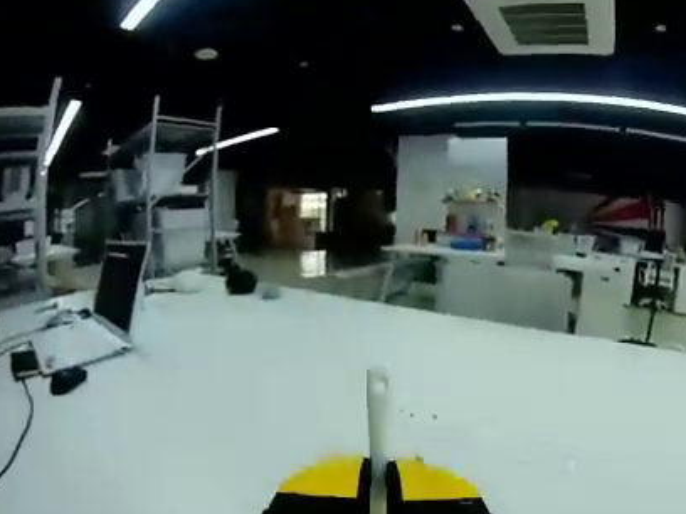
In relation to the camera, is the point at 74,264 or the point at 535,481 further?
the point at 74,264

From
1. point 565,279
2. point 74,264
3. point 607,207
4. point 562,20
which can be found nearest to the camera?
point 565,279

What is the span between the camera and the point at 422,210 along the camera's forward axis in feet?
18.181

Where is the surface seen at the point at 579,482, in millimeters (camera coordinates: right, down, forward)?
(279, 267, 289)

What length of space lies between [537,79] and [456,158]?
1460mm

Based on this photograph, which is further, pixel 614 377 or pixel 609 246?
pixel 609 246

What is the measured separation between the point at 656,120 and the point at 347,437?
517.1cm

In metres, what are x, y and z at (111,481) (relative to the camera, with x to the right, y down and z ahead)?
(-0.298, 0.264, 0.304)

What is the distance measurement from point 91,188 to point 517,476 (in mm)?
6671

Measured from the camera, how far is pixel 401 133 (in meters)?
5.438

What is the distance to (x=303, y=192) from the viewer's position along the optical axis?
5802mm

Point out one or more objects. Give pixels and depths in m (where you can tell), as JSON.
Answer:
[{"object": "dark mouse", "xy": [66, 378]}, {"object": "open laptop", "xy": [110, 294], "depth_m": 0.847}, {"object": "table", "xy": [538, 440], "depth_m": 0.393}, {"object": "slim white spoon", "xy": [375, 420]}]

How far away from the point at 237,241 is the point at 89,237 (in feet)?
9.085

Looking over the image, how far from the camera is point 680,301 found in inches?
132.96

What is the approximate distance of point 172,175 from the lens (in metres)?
2.720

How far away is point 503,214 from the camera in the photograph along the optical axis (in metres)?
3.709

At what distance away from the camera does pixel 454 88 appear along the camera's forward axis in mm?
3481

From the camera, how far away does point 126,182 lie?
9.783 ft
